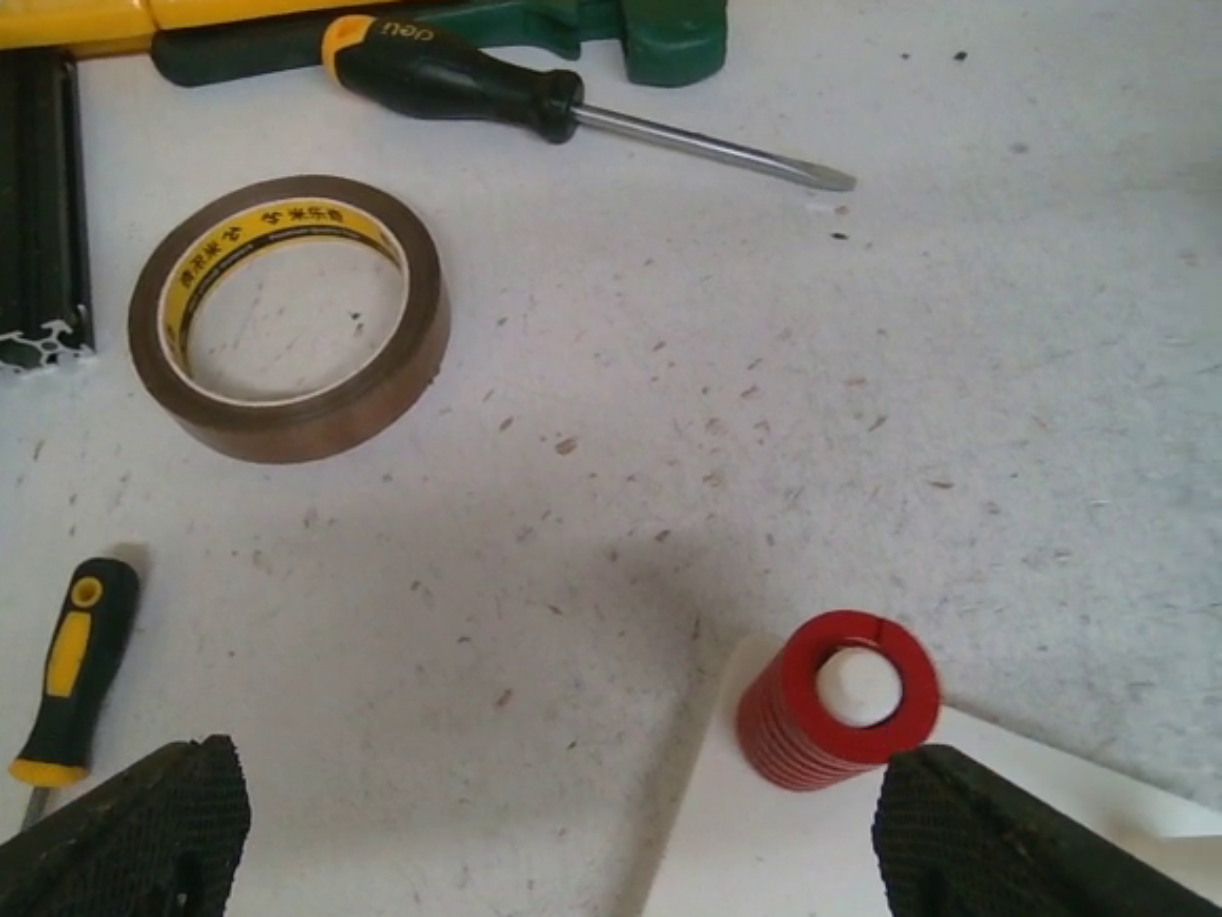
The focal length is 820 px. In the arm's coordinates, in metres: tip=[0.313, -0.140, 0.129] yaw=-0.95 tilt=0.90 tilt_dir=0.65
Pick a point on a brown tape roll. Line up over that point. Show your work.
Brown tape roll: at (287, 316)
Going straight down, the gripper lands at: (592, 852)
Error right in the picture ≈ -0.100 m
Error up in the picture ≈ 0.166 m
Picture right, in the arm's axes = (cos(yaw), sin(yaw)) = (cos(-0.95), sin(-0.95)) = (0.582, -0.813)
Picture up, in the arm's axes = (-sin(yaw), cos(yaw)) = (0.813, 0.582)
Move = error right · picture right + error up · picture up = -0.100 · (0.582, -0.813) + 0.166 · (0.813, 0.582) = (0.077, 0.178) m
Goal = tip + move = (0.313, -0.140) + (0.077, 0.178) = (0.390, 0.038) m
Length of the move = √(0.077² + 0.178²) = 0.194 m
Lined up already (within 0.02 m)? 0.194 ≥ 0.02, so no
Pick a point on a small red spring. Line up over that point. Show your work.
Small red spring: at (838, 701)
Going straight down, the gripper lands at: (592, 852)
Error right in the picture ≈ 0.046 m
Error up in the picture ≈ 0.021 m
Picture right, in the arm's axes = (cos(yaw), sin(yaw)) = (cos(-0.95), sin(-0.95)) = (0.582, -0.813)
Picture up, in the arm's axes = (-sin(yaw), cos(yaw)) = (0.813, 0.582)
Move = error right · picture right + error up · picture up = 0.046 · (0.582, -0.813) + 0.021 · (0.813, 0.582) = (0.044, -0.025) m
Goal = tip + move = (0.313, -0.140) + (0.044, -0.025) = (0.357, -0.165) m
Length of the move = √(0.044² + (-0.025)²) = 0.051 m
Lined up already (within 0.02 m)? 0.051 ≥ 0.02, so no
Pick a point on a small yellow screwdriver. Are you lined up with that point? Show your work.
Small yellow screwdriver: at (70, 674)
Going straight down, the gripper lands at: (592, 852)
Error right in the picture ≈ -0.137 m
Error up in the picture ≈ 0.042 m
Picture right, in the arm's axes = (cos(yaw), sin(yaw)) = (cos(-0.95), sin(-0.95)) = (0.582, -0.813)
Picture up, in the arm's axes = (-sin(yaw), cos(yaw)) = (0.813, 0.582)
Move = error right · picture right + error up · picture up = -0.137 · (0.582, -0.813) + 0.042 · (0.813, 0.582) = (-0.046, 0.136) m
Goal = tip + move = (0.313, -0.140) + (-0.046, 0.136) = (0.267, -0.004) m
Length of the move = √((-0.046)² + 0.136²) = 0.144 m
Lined up (within 0.02 m)? 0.144 ≥ 0.02, so no
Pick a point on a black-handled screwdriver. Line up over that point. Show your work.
Black-handled screwdriver: at (571, 106)
Going straight down, the gripper lands at: (592, 852)
Error right in the picture ≈ -0.003 m
Error up in the picture ≈ 0.240 m
Picture right, in the arm's axes = (cos(yaw), sin(yaw)) = (cos(-0.95), sin(-0.95)) = (0.582, -0.813)
Picture up, in the arm's axes = (-sin(yaw), cos(yaw)) = (0.813, 0.582)
Move = error right · picture right + error up · picture up = -0.003 · (0.582, -0.813) + 0.240 · (0.813, 0.582) = (0.193, 0.142) m
Goal = tip + move = (0.313, -0.140) + (0.193, 0.142) = (0.506, 0.002) m
Length of the move = √(0.193² + 0.142²) = 0.240 m
Lined up already (within 0.02 m)? 0.240 ≥ 0.02, so no
